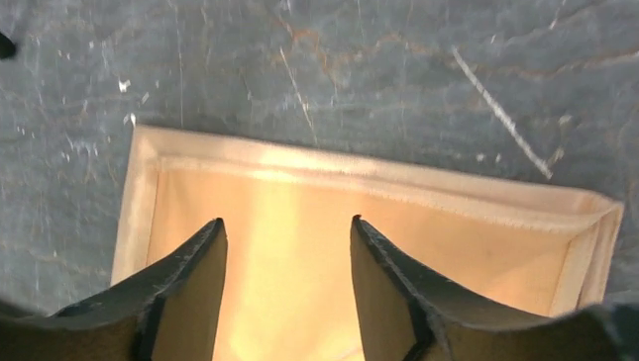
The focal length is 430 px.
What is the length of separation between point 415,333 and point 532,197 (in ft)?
0.442

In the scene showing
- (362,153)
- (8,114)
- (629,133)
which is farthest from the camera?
(8,114)

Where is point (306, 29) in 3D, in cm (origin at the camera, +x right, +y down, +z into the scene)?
(-0.7, -8.0, 22.6)

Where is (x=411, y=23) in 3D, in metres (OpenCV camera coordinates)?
(0.043, -0.074, 0.203)

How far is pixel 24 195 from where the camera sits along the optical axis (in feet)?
1.073

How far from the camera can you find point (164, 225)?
0.265 meters

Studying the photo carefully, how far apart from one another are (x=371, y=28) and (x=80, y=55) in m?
0.217

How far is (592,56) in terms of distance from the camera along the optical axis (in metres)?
0.175

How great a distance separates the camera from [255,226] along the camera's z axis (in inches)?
9.39

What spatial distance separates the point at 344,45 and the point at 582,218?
0.131m

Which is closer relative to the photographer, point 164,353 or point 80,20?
point 164,353

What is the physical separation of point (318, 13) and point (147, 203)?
0.521 feet

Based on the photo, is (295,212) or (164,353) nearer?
(164,353)

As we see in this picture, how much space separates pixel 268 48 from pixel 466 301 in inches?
7.45

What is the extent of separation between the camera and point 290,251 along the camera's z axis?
229 millimetres

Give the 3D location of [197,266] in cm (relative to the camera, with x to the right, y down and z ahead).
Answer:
(-2.9, 2.0, 9.9)

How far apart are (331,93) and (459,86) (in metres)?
0.062

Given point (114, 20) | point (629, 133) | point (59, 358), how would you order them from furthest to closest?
1. point (114, 20)
2. point (629, 133)
3. point (59, 358)

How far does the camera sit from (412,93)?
204mm

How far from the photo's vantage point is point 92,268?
29.5cm

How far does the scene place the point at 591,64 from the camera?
17.5cm

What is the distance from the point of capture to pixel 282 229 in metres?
0.232

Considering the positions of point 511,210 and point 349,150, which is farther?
point 349,150
